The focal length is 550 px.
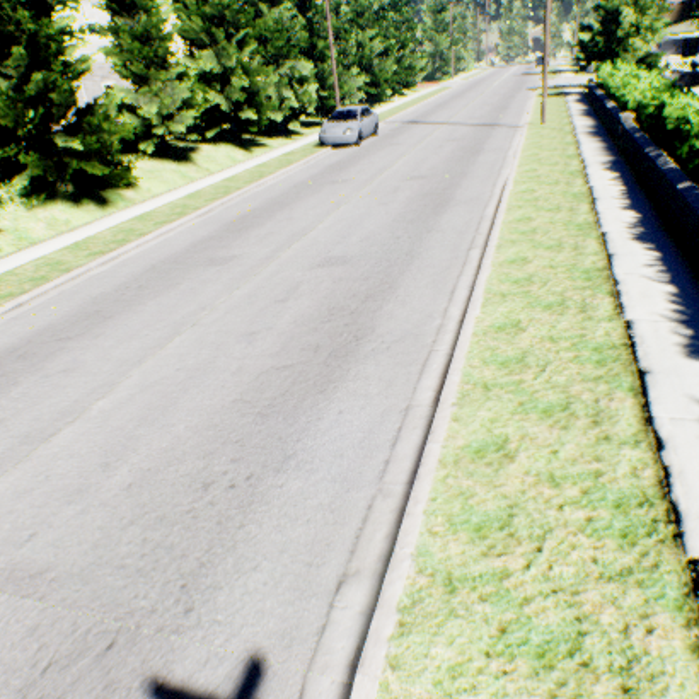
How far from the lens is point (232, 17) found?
2374 cm

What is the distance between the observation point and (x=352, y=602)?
413 cm

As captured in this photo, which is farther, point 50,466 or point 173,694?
point 50,466

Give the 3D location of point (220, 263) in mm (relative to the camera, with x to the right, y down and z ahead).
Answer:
(-2784, -1893, 11847)

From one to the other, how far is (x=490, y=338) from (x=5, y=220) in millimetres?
14498

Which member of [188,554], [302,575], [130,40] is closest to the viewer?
[302,575]

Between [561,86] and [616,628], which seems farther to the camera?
[561,86]

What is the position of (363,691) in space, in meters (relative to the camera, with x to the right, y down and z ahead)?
(0.09, 2.10, 3.44)

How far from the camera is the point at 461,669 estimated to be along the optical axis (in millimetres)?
3481

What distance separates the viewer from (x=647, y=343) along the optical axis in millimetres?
6663

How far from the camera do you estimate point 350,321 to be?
8467 mm

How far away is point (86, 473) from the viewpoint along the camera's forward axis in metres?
5.87

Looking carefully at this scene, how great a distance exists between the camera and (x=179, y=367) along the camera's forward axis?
775 cm

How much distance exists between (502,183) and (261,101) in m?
14.1

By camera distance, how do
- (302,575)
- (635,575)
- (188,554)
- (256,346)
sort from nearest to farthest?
(635,575) < (302,575) < (188,554) < (256,346)

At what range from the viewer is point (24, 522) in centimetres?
531

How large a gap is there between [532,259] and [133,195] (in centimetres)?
1492

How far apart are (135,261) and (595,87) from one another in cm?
2917

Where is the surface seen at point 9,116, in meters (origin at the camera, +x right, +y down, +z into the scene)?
(-9.36, -6.45, 14.98)

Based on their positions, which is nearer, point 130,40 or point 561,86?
point 130,40

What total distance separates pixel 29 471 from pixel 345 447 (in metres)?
3.44

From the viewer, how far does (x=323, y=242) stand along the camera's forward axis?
12345mm

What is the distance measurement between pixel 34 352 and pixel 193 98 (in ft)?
51.6
